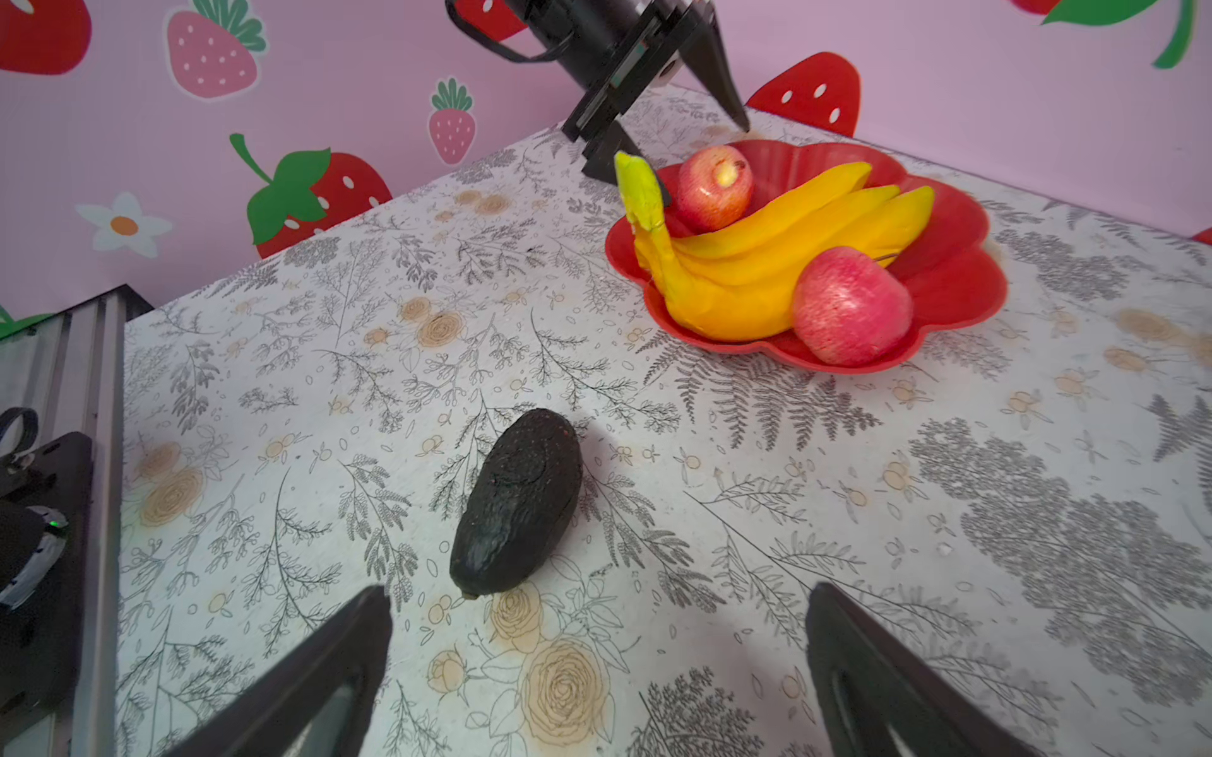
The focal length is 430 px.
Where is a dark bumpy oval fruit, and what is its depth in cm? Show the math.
Pixel: (528, 484)
Endpoints: (473, 487), (566, 526)
Apparent size = sqrt((566 - 473)^2 + (526 - 487)^2) = 101 px
Actual size: about 4.9 cm
Distance = focal length * actual size / apparent size = 430 * 4.9 / 101 = 20.9 cm
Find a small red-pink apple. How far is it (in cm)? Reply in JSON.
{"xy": [852, 306], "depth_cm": 21.9}
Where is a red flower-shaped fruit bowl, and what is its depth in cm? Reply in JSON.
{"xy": [953, 279], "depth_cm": 26.8}
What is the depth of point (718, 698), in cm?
18.5
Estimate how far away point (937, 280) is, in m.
0.28
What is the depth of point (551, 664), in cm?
20.0
